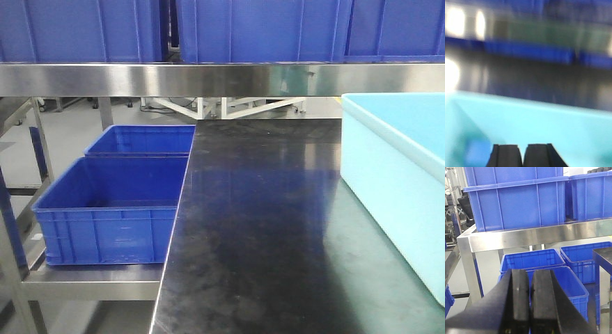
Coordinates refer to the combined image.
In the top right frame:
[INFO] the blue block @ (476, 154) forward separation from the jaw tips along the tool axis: 6.7 inches
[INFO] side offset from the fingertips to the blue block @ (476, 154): 2.4 inches to the left
